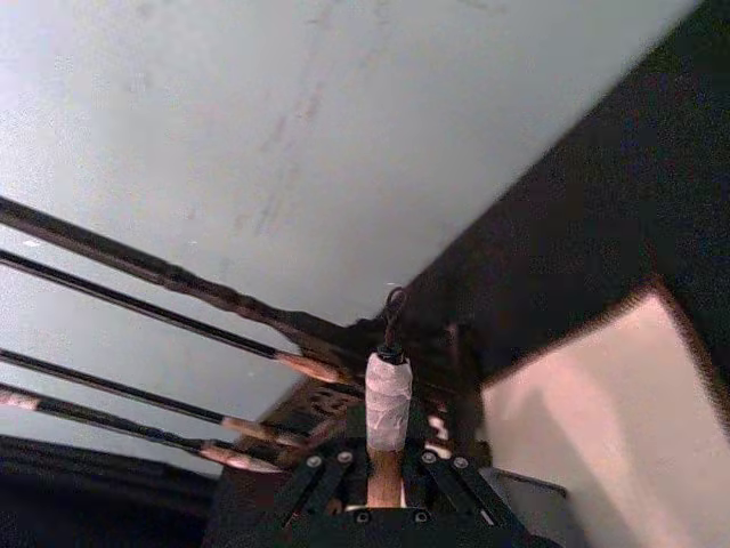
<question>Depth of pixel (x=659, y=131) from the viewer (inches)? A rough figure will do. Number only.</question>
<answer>10</answer>
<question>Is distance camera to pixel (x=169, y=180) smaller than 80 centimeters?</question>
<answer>Yes</answer>
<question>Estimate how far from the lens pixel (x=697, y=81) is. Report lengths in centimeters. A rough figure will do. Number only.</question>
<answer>23</answer>
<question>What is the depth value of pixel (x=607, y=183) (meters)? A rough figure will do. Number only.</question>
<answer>0.26</answer>
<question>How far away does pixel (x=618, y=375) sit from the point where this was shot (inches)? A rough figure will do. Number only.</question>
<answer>8</answer>
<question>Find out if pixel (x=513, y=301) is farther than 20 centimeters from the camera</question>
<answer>Yes</answer>
